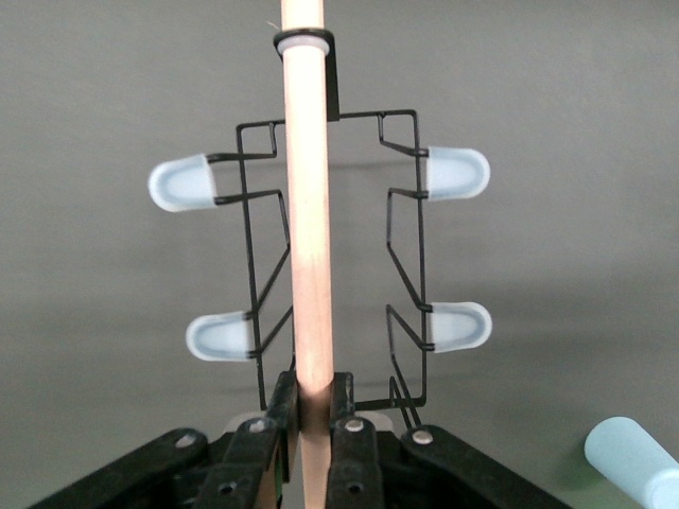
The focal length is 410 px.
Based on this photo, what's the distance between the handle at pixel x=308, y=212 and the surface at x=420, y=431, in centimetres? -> 7.4 cm
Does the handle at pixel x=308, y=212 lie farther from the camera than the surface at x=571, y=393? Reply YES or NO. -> NO
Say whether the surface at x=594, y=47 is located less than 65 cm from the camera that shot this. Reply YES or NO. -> YES
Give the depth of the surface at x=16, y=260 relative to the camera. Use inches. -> 16.3 in
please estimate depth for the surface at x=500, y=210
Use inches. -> 17.2 in
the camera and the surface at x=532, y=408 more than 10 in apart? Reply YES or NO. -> YES
